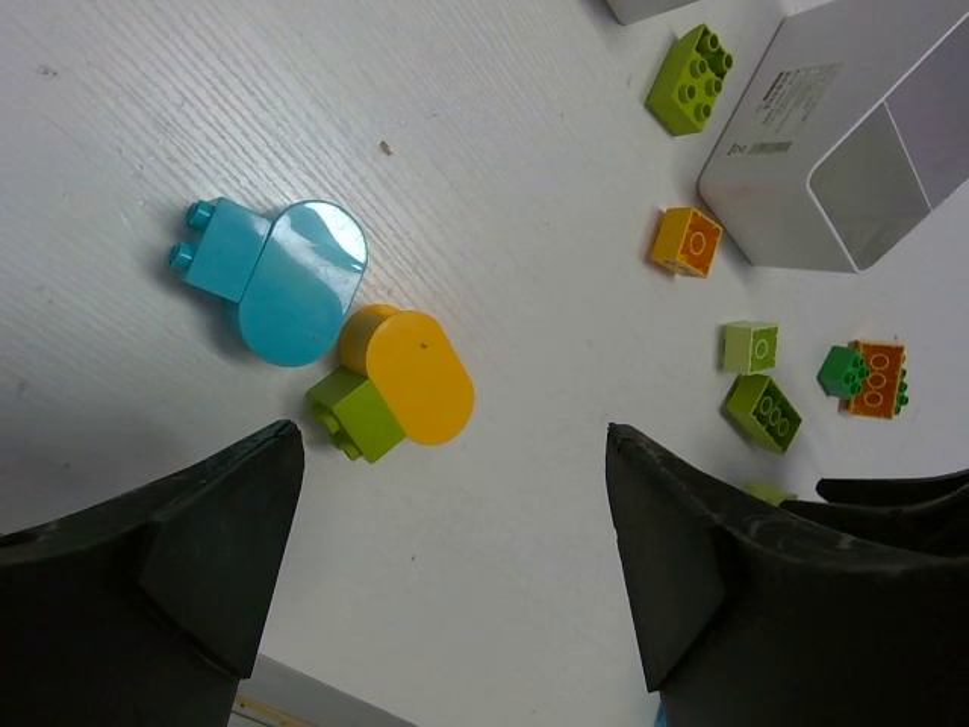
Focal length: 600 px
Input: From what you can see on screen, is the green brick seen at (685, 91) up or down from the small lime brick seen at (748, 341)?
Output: Up.
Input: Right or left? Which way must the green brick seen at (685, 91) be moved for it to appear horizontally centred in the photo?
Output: Left.
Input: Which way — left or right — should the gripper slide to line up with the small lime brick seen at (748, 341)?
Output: Right.
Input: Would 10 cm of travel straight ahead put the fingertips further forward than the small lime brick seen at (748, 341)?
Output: No.
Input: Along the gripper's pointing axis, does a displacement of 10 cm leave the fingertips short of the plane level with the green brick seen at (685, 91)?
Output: Yes.
